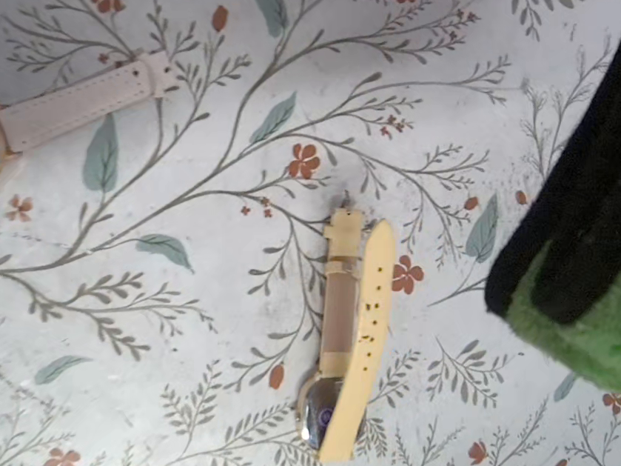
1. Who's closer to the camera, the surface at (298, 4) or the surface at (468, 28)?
The surface at (298, 4).
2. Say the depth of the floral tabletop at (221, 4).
0.200 m.
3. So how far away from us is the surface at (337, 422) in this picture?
0.228 m.
